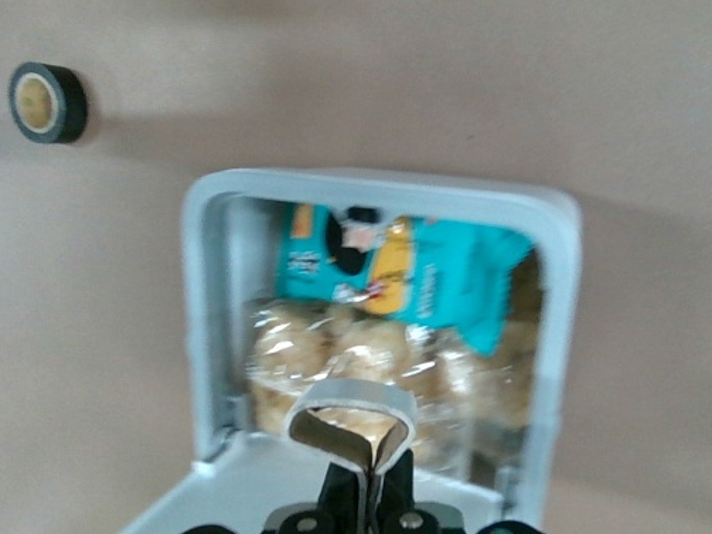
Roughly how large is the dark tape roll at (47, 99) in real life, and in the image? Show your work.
True size ≈ 5.1 cm
Opposite edges: (48, 65), (48, 142)
Size in the image = 142 - 65 = 77 px
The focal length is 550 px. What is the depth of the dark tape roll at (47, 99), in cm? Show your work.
Depth = focal length × true size / size in the image = 550 × 5.1 / 77 = 36.4 cm
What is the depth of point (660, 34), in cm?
25.2
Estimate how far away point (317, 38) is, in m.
0.312
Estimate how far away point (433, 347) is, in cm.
24.0
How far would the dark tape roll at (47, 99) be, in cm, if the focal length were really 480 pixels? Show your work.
Depth = focal length × true size / size in the image = 480 × 5.1 / 77 = 31.8 cm
